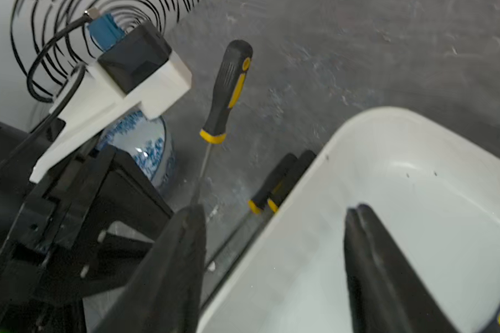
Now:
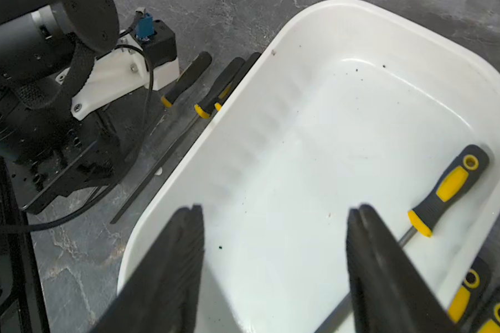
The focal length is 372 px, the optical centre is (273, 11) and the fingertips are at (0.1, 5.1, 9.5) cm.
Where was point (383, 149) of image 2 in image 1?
[438, 264]
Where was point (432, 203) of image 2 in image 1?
[494, 332]
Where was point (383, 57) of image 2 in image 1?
[435, 164]
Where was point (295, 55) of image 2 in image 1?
[348, 159]
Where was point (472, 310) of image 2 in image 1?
out of view
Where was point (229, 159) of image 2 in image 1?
[285, 263]
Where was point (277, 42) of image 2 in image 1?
[331, 147]
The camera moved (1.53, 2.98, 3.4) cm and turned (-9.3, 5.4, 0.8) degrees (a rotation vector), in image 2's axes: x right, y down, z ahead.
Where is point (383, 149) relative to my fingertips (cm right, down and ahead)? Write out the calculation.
Same point in image 1: (438, 264)
Lens distortion: small, but non-square pixels can throw off triangulation
Depth ≈ 26.6 cm
Right of the camera ≈ 7.9 cm
Down from the camera ≈ 9.2 cm
Offset = (right, down, depth) - fingertips = (7.9, 9.2, 26.6) - (0.1, 5.1, 9.5) = (7.8, 4.1, 17.1) cm
If I closed now, would that point be between the fingertips? no
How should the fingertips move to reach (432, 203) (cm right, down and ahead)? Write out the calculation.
Same point in image 1: (494, 332)
Lens distortion: small, but non-square pixels can throw off triangulation
Depth ≈ 22.8 cm
Right of the camera ≈ 9.8 cm
Down from the camera ≈ 11.0 cm
Offset = (right, down, depth) - fingertips = (9.8, 11.0, 22.8) - (0.1, 5.1, 9.5) = (9.7, 5.9, 13.3) cm
If I closed now, would that point be between the fingertips? no
